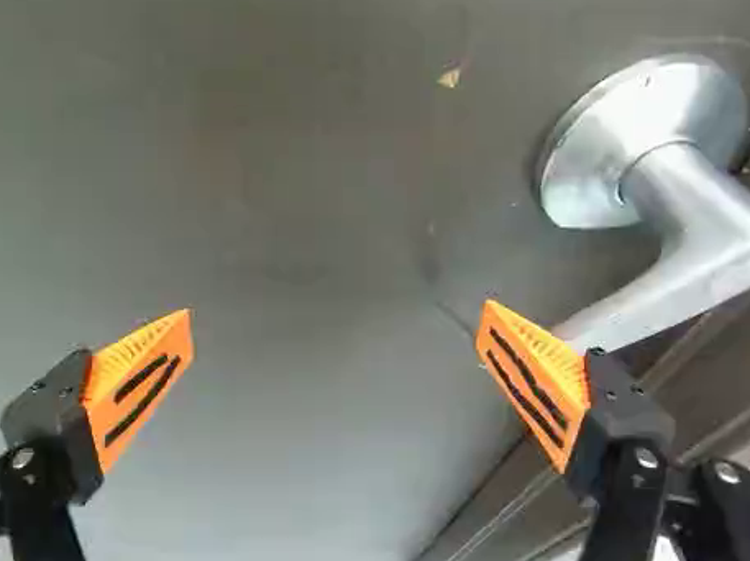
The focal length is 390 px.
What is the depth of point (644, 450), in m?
0.11
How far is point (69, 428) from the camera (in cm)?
10.9
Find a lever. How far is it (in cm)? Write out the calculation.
Position in the image: (640, 153)
Opposite edges: (597, 86), (690, 316)
Apparent size = sqrt((690 - 597)**2 + (316 - 86)**2) = 248 px
True size ~ 9.6 cm
Depth = focal length * true size / apparent size = 390 * 9.6 / 248 = 15.1 cm
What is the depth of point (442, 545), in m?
0.59
